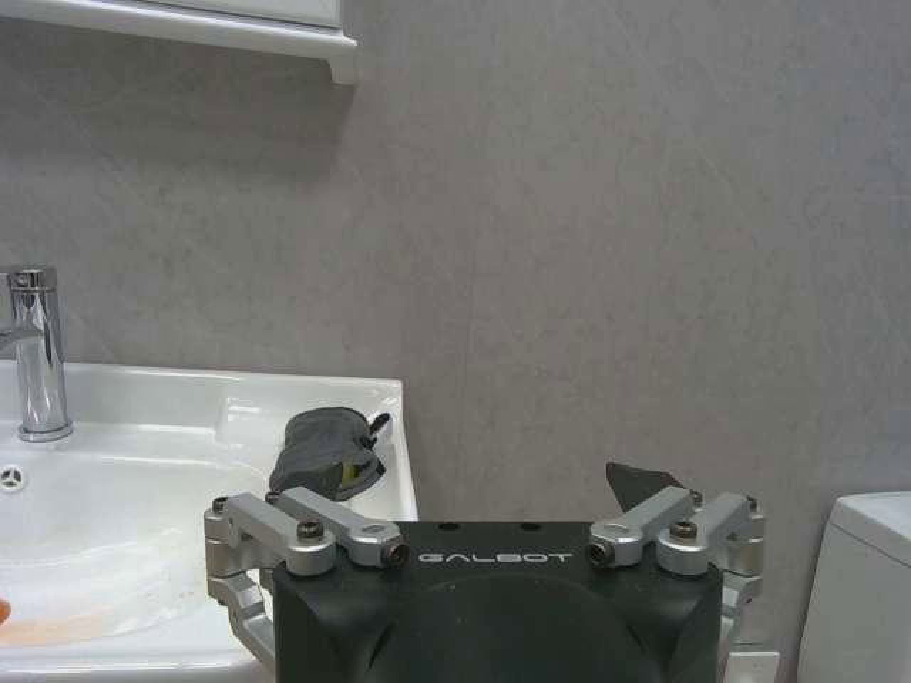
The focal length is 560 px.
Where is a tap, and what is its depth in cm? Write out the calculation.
Location: (33, 333)
Opposite edges: (23, 266), (42, 440)
Size in pixels = √((42 - 23)² + (440 - 266)²) = 175 px
Physical size ≈ 19.2 cm
Depth = focal length · physical size / size in pixels = 560 · 19.2 / 175 = 61.4 cm
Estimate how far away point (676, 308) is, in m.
0.785
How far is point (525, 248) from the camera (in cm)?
74.1
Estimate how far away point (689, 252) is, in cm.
77.3
